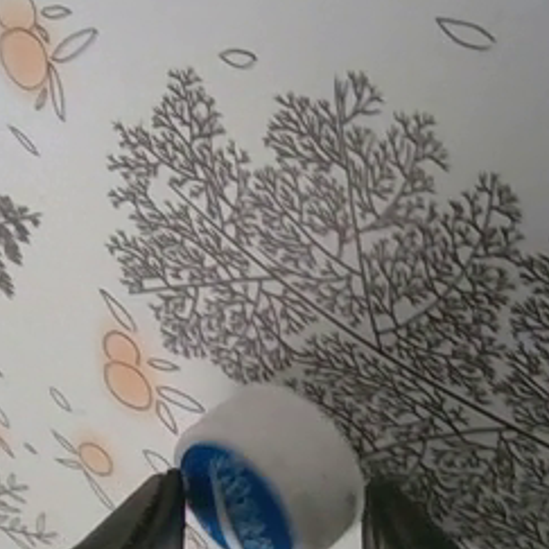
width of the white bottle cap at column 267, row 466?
2.6 cm

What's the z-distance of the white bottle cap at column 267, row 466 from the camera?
13.5 cm

